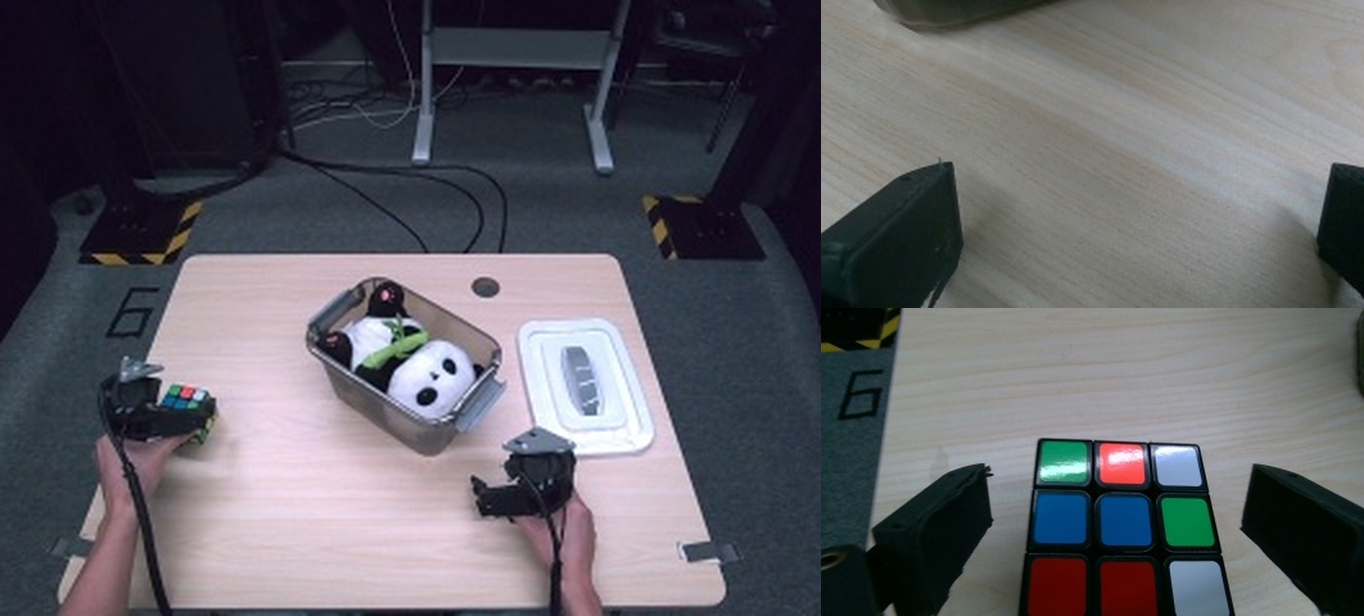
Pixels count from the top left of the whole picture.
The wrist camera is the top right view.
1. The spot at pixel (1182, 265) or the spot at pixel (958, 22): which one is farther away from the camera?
spot at pixel (958, 22)
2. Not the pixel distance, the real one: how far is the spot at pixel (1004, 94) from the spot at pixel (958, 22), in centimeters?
3.1
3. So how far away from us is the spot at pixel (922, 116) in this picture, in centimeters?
11.7
